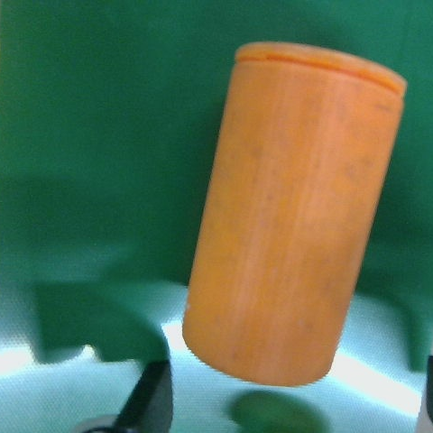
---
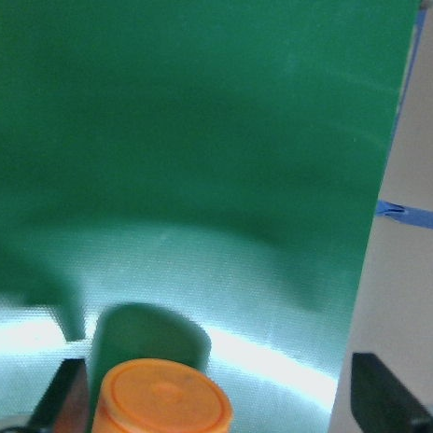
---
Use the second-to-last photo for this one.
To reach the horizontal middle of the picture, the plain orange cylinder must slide left.
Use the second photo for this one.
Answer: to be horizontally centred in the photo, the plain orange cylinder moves right.
